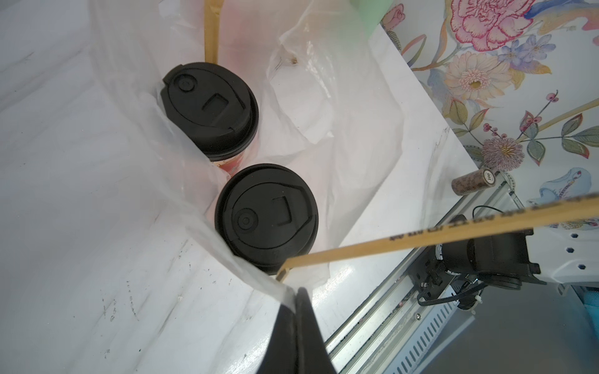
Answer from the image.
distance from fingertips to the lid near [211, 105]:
151 mm
